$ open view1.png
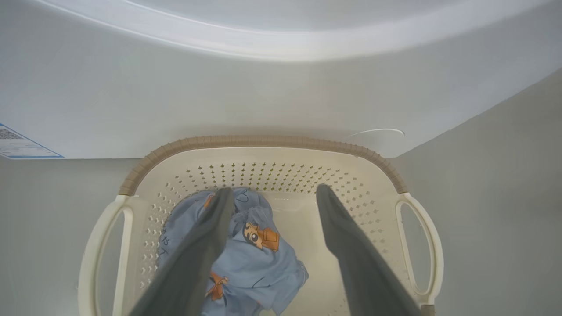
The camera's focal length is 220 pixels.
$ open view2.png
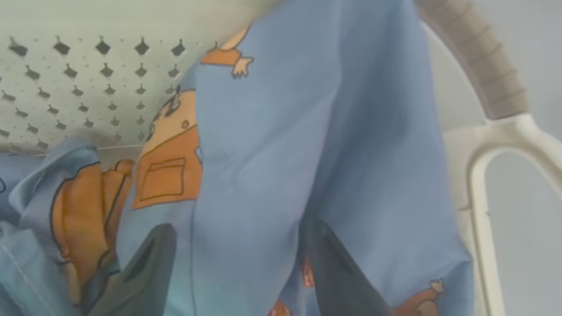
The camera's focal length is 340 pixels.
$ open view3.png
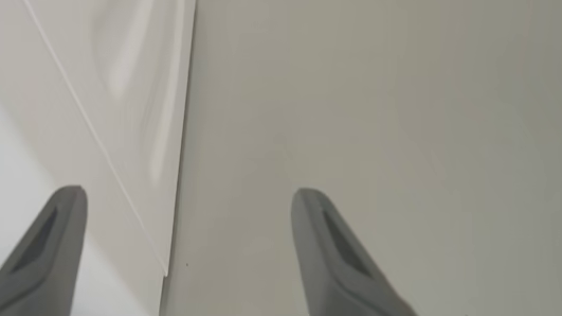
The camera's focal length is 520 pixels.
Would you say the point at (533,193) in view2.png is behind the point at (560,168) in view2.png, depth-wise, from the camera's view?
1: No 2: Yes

2: Yes

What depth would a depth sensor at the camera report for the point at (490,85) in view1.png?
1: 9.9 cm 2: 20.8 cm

2: 20.8 cm

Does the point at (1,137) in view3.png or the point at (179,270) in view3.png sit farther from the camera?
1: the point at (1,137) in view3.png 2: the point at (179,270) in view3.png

2: the point at (179,270) in view3.png

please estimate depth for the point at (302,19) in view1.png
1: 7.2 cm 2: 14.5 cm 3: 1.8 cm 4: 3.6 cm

2: 14.5 cm

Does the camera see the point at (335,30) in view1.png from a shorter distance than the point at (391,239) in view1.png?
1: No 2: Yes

2: Yes

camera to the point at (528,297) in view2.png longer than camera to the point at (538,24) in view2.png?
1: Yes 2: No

2: No

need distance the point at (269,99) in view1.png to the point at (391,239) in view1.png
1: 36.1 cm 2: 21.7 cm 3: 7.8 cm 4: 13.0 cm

2: 21.7 cm

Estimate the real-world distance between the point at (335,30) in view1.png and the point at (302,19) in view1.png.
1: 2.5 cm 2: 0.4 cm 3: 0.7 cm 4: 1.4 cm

1: 2.5 cm

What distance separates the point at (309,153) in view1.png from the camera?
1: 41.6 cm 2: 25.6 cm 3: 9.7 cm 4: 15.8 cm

2: 25.6 cm

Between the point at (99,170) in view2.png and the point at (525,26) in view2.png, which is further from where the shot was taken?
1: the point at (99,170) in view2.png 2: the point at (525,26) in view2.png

2: the point at (525,26) in view2.png

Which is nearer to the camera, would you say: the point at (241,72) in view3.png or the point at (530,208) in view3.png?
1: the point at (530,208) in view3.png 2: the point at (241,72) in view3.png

1: the point at (530,208) in view3.png

